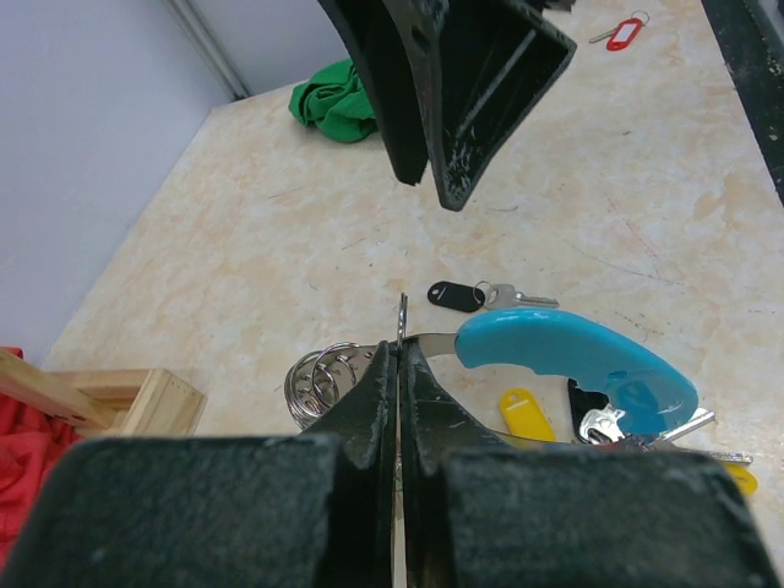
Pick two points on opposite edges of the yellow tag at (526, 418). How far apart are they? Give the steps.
Real size ≈ 2.2 cm
Opposite edges: (510, 428), (540, 410)
Size in the image = √((540 - 510)² + (428 - 410)²) = 35 px
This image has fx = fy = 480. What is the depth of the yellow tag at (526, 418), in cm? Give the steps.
Distance = focal length · real size / size in the image = 480 · 2.2 / 35 = 30.2 cm
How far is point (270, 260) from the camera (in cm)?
48.9
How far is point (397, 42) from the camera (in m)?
0.199
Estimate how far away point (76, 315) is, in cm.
57.0
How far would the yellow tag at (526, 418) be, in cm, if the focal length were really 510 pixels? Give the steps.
Distance = focal length · real size / size in the image = 510 · 2.2 / 35 = 32.1 cm
